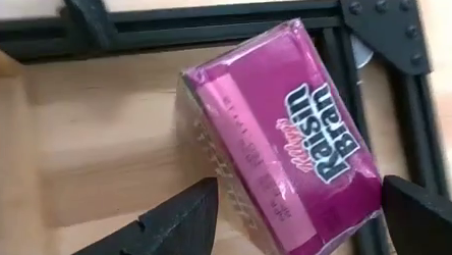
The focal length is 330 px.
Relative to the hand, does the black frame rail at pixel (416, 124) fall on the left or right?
right
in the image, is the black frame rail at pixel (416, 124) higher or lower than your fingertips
higher
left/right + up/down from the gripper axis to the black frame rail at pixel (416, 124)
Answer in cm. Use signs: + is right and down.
[9.3, 2.1]
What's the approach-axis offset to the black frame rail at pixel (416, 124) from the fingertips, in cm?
12.8
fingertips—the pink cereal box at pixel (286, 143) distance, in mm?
19
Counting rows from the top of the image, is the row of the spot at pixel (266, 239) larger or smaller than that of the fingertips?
larger
